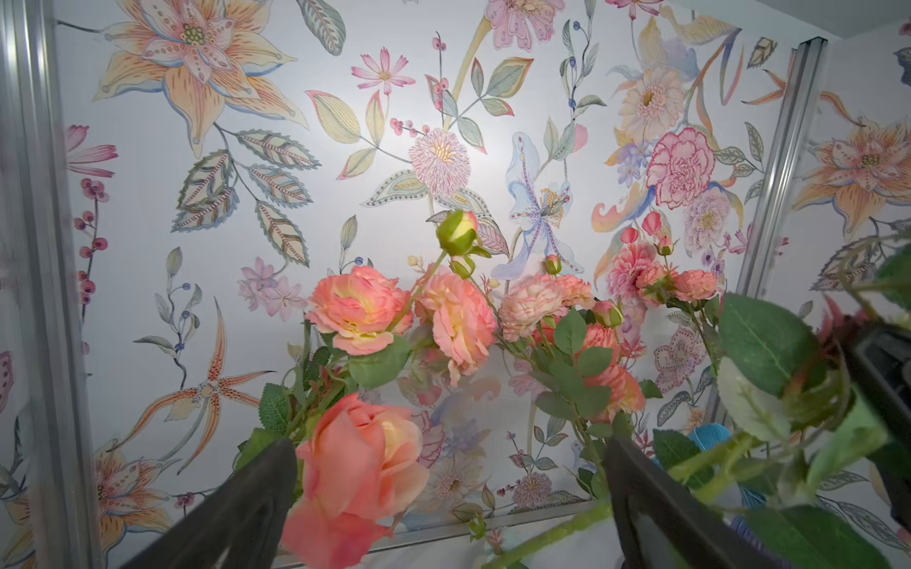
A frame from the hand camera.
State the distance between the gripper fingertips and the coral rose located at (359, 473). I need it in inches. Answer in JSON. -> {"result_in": 3.3}
